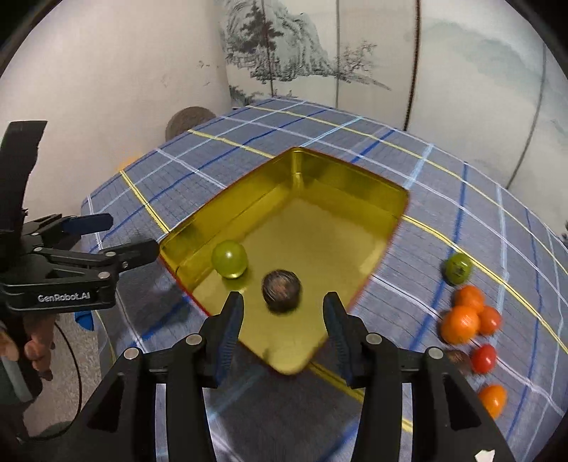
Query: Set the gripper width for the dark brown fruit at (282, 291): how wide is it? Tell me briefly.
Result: Something like 3.5 centimeters.
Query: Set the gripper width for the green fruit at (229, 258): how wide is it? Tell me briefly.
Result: Something like 3.6 centimeters.
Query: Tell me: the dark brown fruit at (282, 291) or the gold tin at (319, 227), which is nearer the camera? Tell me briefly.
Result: The dark brown fruit.
